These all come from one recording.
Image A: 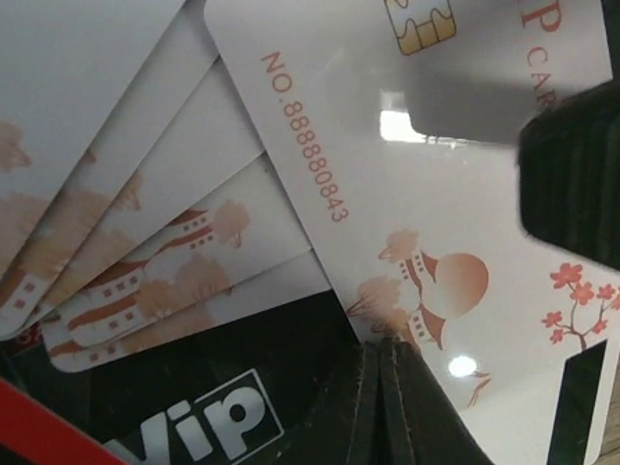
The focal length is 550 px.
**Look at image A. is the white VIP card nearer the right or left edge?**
Right.

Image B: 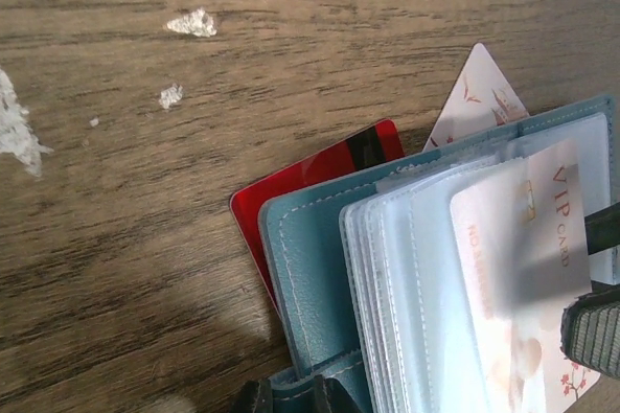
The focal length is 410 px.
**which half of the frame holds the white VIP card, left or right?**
Right.

